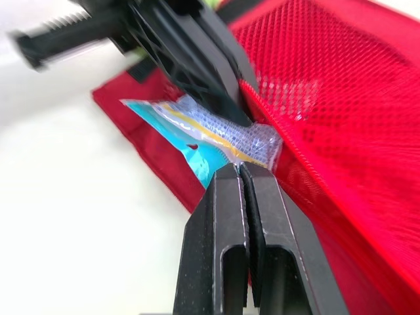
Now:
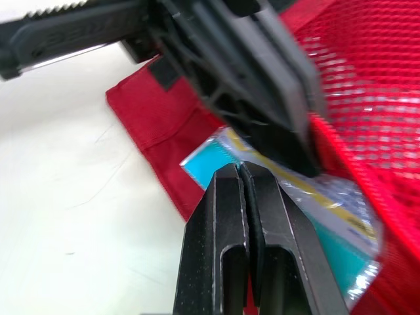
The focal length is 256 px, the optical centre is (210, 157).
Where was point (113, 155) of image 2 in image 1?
[102, 141]
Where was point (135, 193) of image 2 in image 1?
[121, 168]
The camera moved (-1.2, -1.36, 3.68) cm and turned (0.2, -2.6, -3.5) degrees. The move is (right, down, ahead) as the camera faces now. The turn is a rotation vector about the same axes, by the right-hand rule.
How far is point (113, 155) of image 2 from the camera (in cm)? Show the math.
Match in image 1: (102, 141)
Lens distortion: small
With the camera's turn undone = (102, 141) rotated by (-0.2, 2.6, 3.5) degrees = (117, 136)
Shift in y = 136 - 155 = -19 px
Pixels from centre = 136 - 157 = -21 px
Depth = (focal length * move down - pixels from centre * move ahead) / shift = (256 * (-1.36) - (-21) * 3.68) / (-19) = (-348.16 - (-77.28)) / (-19) = -270.88 / (-19) = 14.3 cm
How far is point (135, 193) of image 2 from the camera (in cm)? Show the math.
Match in image 1: (121, 168)
Lens distortion: small
With the camera's turn undone = (121, 168) rotated by (-0.2, 2.6, 3.5) degrees = (133, 164)
Shift in y = 164 - 193 = -29 px
Pixels from centre = 164 - 157 = 7 px
Depth = (focal length * move down - pixels from centre * move ahead) / shift = (256 * (-1.36) - 7 * 3.68) / (-29) = (-348.16 - 25.76) / (-29) = -373.92 / (-29) = 12.9 cm
